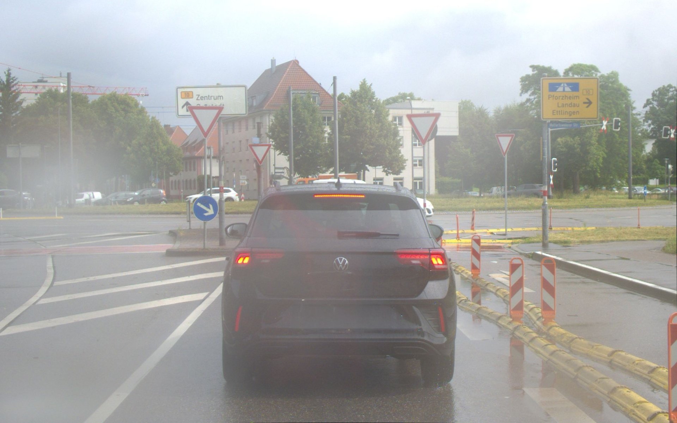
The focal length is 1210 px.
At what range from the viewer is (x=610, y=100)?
34.0 m

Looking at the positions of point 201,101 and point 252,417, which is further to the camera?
point 201,101

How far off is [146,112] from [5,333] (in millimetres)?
18496

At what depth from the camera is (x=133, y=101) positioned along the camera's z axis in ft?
101

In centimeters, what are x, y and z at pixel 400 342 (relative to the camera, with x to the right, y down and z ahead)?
(45, 95, 855)

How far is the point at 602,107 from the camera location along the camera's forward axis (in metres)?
31.4

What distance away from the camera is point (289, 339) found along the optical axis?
8.47m

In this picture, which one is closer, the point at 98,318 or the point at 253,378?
the point at 253,378

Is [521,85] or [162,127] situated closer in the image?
[162,127]

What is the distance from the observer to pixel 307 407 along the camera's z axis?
8.45 metres

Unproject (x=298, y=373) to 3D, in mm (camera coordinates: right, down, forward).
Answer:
(-267, 1166, 8538)

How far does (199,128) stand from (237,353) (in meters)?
19.0

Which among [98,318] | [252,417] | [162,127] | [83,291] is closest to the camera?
[252,417]

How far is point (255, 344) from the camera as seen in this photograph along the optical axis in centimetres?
853

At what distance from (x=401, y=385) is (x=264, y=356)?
1.00m

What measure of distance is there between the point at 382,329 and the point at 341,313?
1.11 feet

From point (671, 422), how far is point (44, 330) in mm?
8184

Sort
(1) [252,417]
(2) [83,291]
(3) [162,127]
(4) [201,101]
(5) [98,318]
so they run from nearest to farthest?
(1) [252,417] < (5) [98,318] < (2) [83,291] < (3) [162,127] < (4) [201,101]

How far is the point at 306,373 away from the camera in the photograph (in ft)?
28.0

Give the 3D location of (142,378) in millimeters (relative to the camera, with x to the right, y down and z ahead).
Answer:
(-1522, 1342, 9516)

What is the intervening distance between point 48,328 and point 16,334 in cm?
45

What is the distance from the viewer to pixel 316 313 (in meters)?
8.50

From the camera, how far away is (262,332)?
858 centimetres
